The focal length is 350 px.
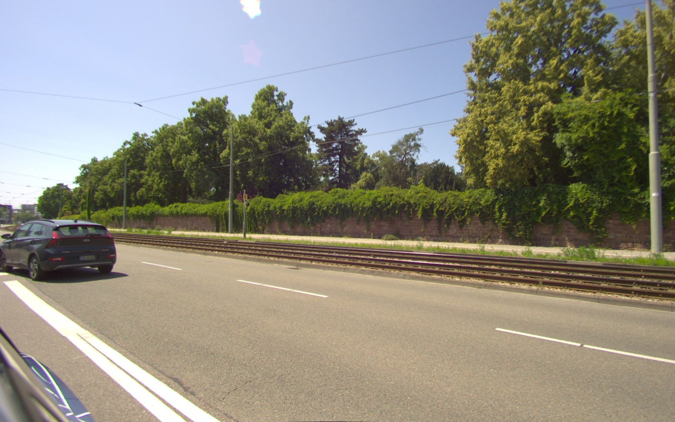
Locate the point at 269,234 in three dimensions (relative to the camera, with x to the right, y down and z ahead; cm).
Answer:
(-565, 211, 3162)

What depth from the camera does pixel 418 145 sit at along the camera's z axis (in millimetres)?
57461

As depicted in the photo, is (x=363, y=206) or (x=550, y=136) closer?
(x=550, y=136)

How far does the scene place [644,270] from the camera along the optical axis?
416 inches

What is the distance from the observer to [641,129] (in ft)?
52.2

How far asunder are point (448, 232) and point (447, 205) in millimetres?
1615

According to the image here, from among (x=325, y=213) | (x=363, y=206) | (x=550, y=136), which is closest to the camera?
(x=550, y=136)

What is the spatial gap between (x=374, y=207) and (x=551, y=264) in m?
12.7

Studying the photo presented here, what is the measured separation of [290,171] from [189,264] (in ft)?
89.0

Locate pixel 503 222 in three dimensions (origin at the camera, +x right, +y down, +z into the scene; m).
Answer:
(9.11, 0.63, 18.65)

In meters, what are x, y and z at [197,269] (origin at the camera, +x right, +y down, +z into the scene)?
(-4.38, 1.87, 11.38)

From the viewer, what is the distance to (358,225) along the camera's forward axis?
25185mm

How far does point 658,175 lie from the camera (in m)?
14.6

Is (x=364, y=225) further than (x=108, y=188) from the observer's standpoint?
No

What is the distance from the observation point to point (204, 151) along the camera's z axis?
45939 mm

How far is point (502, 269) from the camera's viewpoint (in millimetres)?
11450

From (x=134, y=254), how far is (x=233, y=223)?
18.7 m

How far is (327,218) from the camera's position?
2700 cm

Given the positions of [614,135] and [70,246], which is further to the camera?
[614,135]

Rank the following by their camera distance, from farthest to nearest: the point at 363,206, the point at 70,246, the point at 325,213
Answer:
the point at 325,213 > the point at 363,206 > the point at 70,246

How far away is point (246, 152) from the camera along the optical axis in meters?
39.9

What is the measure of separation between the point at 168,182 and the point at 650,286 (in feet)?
171

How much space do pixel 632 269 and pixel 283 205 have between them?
23.4m
